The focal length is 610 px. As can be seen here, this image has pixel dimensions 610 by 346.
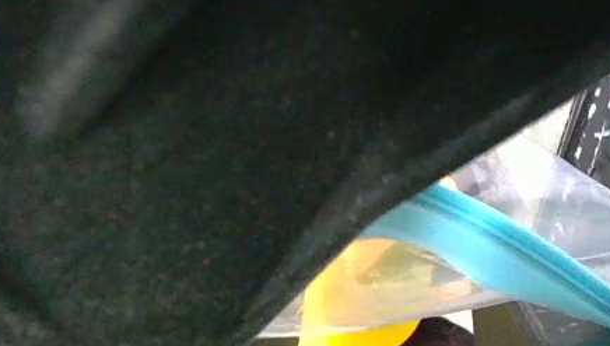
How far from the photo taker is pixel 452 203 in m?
0.070

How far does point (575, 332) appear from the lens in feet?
0.260

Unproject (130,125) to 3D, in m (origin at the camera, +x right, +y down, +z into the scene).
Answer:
(-0.010, -0.003, 0.036)

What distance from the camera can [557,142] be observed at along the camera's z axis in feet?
0.934

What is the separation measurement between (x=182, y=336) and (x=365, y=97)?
0.97 inches

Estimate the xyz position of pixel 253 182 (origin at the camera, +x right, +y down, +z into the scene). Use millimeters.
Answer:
(-3, 1, 41)

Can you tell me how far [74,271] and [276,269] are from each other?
1.3 cm

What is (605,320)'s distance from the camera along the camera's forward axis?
0.077 metres

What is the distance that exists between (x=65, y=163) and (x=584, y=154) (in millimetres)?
288

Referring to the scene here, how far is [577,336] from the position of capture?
7.8 cm

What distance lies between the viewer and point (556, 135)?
285 mm

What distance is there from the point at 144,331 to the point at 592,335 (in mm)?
60

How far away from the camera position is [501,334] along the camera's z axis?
0.095 meters

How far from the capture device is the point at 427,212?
6.8 centimetres

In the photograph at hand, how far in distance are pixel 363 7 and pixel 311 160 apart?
11 mm

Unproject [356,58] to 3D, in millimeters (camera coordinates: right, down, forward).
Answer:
(3, -7, 36)

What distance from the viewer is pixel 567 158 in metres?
0.283
